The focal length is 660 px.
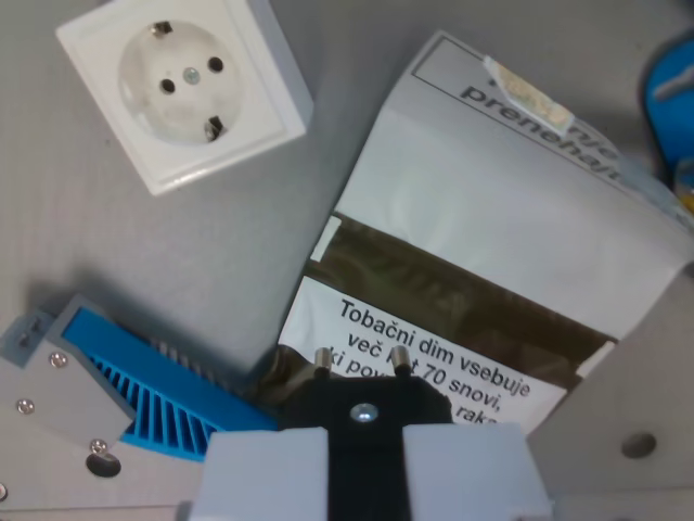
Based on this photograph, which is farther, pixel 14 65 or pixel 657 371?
pixel 657 371

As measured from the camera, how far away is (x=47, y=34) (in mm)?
254

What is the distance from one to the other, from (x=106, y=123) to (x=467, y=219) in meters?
0.154

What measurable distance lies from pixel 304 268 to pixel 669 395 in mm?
195

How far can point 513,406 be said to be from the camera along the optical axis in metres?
0.319

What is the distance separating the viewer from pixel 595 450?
34.8 cm

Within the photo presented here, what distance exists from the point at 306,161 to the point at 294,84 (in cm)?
4.7

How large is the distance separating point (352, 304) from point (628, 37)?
0.156m

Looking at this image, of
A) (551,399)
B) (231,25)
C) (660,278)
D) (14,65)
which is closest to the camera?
(231,25)

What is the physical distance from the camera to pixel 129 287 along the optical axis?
0.993ft

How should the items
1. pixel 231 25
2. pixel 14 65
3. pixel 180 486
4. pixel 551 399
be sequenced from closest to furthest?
pixel 231 25
pixel 14 65
pixel 551 399
pixel 180 486

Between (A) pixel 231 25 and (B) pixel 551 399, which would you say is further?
(B) pixel 551 399

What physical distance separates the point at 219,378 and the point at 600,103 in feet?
0.697

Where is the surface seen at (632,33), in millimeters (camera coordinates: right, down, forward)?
(110, -94, 258)

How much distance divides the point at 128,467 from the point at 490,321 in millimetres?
204

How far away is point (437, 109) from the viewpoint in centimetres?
25.0

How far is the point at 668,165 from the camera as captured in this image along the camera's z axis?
0.276 meters

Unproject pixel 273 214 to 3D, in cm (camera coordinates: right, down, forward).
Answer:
(-3.3, -2.6, 28.8)

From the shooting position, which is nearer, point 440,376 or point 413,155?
point 413,155

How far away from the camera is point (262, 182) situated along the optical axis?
0.281 meters

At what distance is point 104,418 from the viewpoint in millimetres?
285

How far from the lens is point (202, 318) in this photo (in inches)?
12.22

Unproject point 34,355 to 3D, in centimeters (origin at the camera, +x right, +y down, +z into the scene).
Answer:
(-12.8, 3.3, 27.0)
